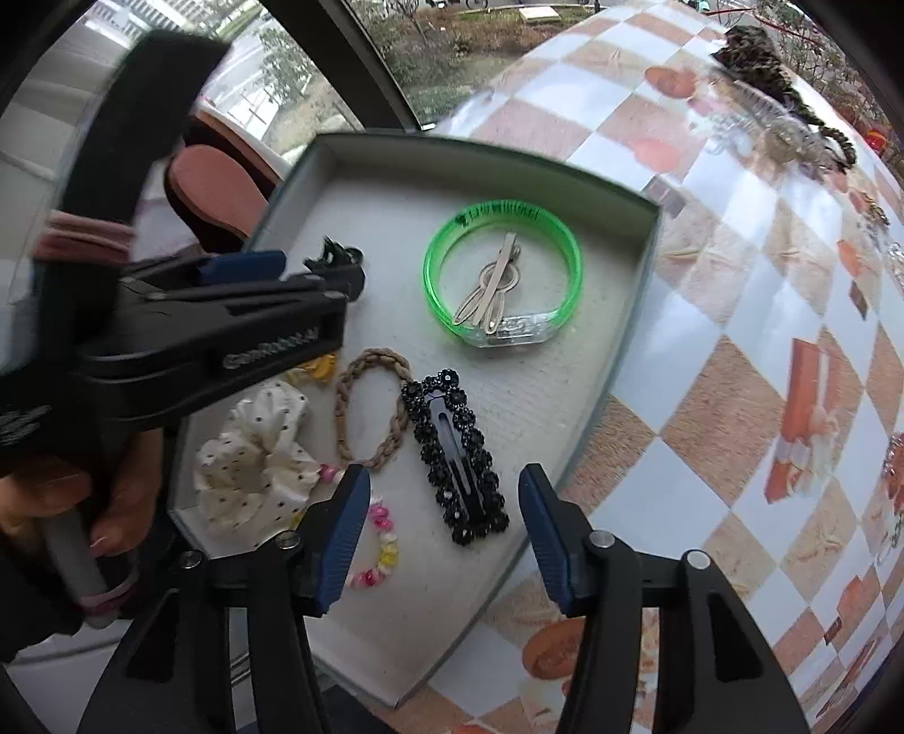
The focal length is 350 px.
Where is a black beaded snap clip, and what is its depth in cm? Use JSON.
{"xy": [447, 434], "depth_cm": 15.9}
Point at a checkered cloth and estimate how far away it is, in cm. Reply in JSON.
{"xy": [723, 398], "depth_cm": 13.3}
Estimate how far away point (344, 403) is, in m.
0.18
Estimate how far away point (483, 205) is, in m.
0.16
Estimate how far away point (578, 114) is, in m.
0.16
